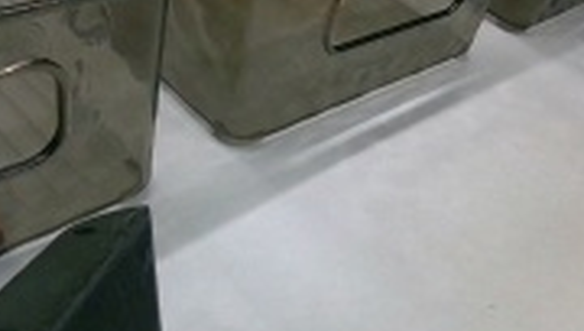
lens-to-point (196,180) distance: 23.7 centimetres
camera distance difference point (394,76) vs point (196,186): 6.3 centimetres
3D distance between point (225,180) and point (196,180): 1.0 centimetres
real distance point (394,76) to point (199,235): 12.2 centimetres
